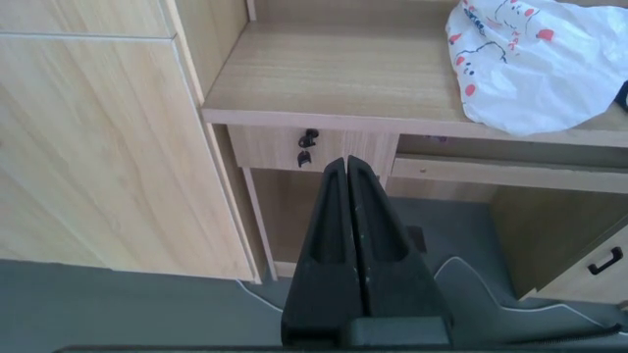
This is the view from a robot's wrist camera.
depth to the point at (579, 220): 77.7 cm
depth to the point at (191, 143): 52.6 cm
depth to the point at (232, 280): 99.7 cm
depth to the point at (320, 142): 53.0 cm
depth to the point at (429, 199): 119.8 cm
